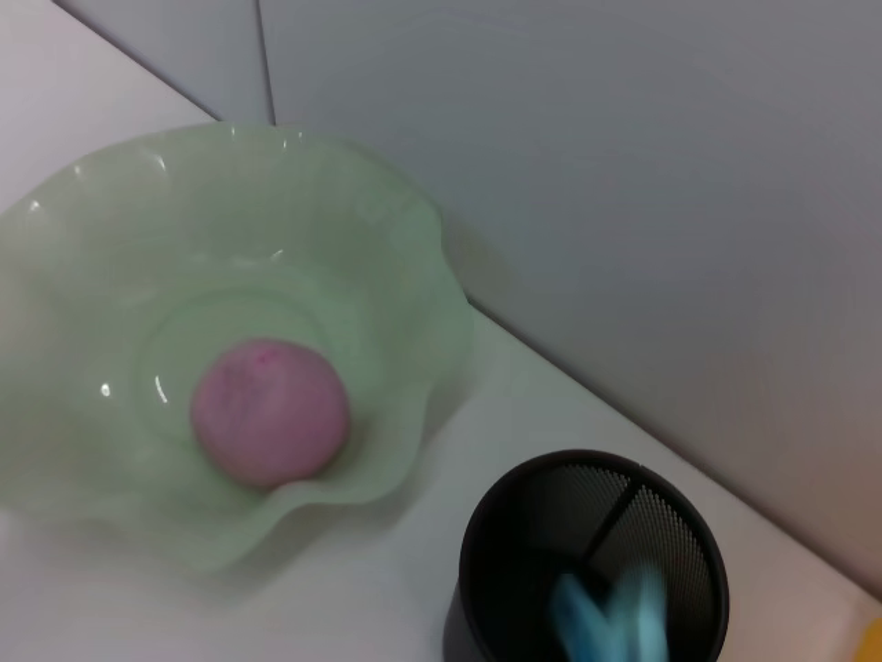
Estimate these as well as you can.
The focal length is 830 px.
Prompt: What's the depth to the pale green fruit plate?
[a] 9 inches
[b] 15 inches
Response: b

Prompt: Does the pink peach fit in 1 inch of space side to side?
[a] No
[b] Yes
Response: a

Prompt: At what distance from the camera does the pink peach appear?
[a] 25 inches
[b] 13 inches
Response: b

